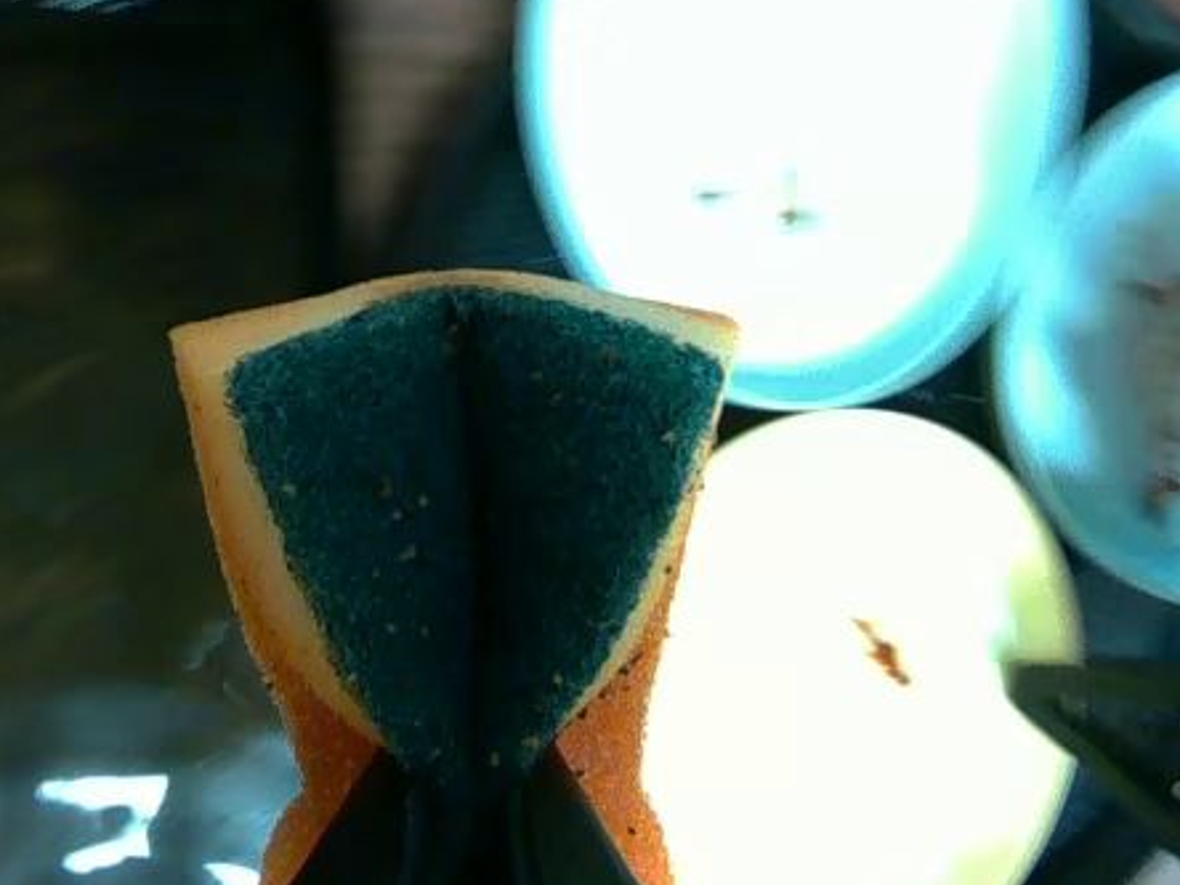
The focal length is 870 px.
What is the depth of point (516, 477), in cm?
7.9
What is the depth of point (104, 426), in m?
0.22
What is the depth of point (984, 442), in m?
0.30
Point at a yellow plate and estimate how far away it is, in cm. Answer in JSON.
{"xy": [857, 780], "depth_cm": 27.8}
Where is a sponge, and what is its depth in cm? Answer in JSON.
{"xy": [453, 418], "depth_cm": 8.1}
